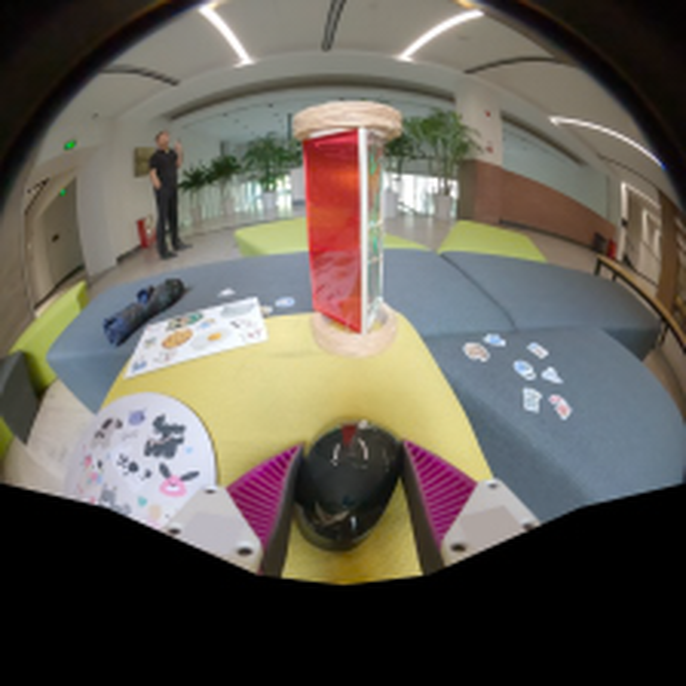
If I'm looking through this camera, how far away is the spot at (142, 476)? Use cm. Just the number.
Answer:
16.7
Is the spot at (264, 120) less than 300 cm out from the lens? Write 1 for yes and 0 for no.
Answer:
0
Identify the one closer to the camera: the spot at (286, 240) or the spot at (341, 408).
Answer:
spot at (341, 408)
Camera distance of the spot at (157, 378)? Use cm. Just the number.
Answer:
28.6
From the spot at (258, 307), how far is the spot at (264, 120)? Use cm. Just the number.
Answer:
606.8
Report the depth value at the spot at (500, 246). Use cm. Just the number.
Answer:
101.5
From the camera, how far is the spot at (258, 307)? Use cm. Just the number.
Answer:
43.0
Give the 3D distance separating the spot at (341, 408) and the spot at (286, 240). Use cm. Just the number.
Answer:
97.8
